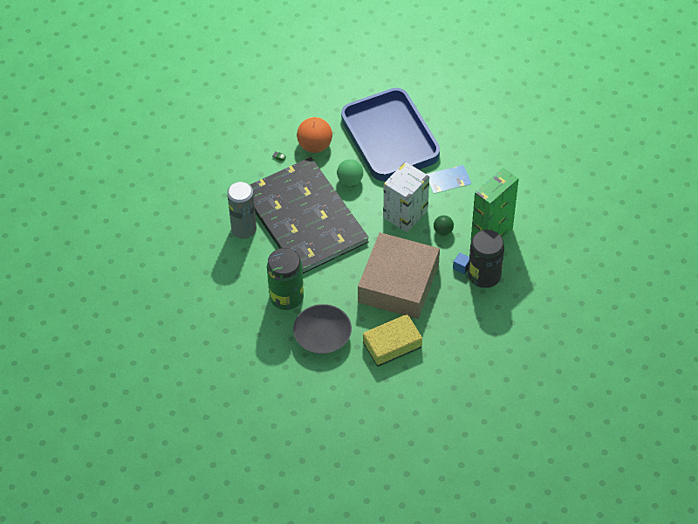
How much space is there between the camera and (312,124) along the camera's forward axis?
3606 mm

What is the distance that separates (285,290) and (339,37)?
756mm

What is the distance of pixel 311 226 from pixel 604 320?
0.634 meters

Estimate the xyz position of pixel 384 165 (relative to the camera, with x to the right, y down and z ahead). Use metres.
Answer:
(0.076, -0.208, 3.627)

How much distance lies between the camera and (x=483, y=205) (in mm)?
3377

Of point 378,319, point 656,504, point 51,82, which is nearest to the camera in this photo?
point 656,504

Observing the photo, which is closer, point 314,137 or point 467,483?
point 467,483

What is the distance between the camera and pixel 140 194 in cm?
359.3

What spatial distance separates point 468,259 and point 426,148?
322mm

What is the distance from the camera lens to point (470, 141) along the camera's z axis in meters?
3.665

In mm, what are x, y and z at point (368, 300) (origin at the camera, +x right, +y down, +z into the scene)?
(40, 79, 3409)

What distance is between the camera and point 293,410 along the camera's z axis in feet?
10.781

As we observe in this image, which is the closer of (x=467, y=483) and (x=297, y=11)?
(x=467, y=483)

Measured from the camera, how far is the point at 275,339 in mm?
3380

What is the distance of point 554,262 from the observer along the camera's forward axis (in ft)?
11.418

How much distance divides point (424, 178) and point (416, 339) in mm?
348

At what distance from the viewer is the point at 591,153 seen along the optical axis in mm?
3644
